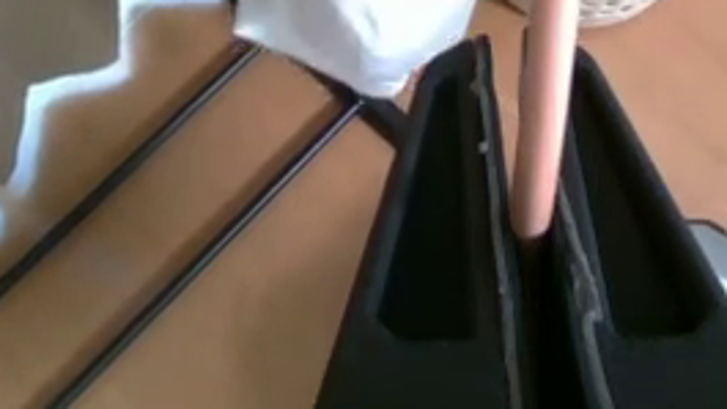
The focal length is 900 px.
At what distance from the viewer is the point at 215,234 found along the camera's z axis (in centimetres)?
124.9

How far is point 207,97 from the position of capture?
4.245 feet

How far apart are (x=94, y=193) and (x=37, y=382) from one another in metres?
0.252

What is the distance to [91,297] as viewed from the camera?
1.233 metres

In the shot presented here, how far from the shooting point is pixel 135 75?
1.307 meters

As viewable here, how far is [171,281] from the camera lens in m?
1.227

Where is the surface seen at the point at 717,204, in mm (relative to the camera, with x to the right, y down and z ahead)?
(522, 0, 1286)

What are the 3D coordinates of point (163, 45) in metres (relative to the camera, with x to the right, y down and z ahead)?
(-0.292, -0.236, 1.318)

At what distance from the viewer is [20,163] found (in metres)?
1.270

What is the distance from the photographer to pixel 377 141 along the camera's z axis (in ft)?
4.192

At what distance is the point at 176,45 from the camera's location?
1318mm

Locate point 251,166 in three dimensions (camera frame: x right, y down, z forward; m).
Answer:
(-0.156, -0.057, 1.273)

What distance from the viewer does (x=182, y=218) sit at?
1.256 metres
